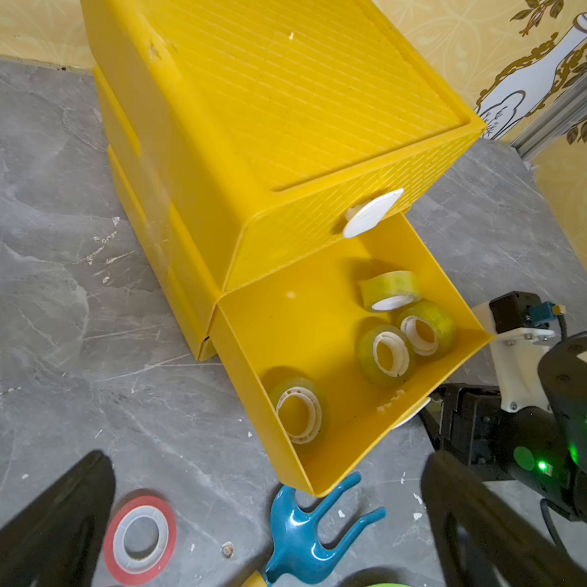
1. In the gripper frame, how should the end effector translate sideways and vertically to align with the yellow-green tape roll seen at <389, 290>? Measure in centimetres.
right by 11 centimetres / down by 4 centimetres
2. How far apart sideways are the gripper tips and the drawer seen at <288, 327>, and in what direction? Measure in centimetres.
right by 2 centimetres
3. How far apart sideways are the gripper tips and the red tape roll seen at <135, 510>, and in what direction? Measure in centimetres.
left by 10 centimetres
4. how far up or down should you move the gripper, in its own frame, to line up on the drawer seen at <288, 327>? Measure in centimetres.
down by 7 centimetres
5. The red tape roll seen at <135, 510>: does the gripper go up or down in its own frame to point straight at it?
down
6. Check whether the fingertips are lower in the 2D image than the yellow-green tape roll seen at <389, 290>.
yes
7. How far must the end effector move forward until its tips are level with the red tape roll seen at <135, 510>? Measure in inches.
about 4 inches
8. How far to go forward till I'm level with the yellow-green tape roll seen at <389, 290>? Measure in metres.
about 0.19 metres
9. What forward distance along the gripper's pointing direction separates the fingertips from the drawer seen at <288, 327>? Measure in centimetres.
about 17 centimetres
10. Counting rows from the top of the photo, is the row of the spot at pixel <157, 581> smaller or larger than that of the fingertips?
larger
